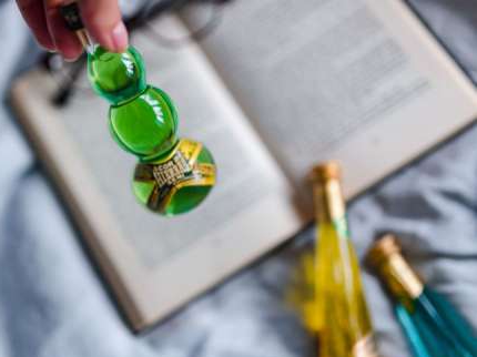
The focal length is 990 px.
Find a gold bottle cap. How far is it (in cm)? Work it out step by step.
Position in the image: (394, 267)
Edges: (376, 241), (414, 297)
Span in the image = √((414 - 376)² + (297 - 241)²) = 68 px
Physical span ≈ 4.5 cm
Depth = focal length × physical span / span in the image = 990 × 4.5 / 68 = 65.5 cm
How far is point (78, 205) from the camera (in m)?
0.682
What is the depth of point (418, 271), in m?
0.676
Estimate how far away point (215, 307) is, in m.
0.683
